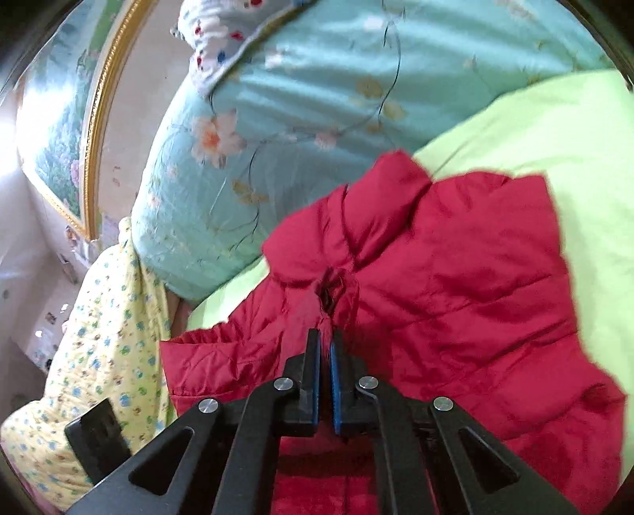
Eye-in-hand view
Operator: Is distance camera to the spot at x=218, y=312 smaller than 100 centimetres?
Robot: Yes.
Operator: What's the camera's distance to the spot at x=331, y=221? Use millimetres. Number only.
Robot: 305
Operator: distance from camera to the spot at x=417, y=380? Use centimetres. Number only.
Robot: 15.6
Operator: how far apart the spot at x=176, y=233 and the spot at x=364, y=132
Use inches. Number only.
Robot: 18.2
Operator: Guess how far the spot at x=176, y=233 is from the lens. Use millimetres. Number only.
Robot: 499
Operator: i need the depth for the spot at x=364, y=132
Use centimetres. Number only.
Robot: 29.9
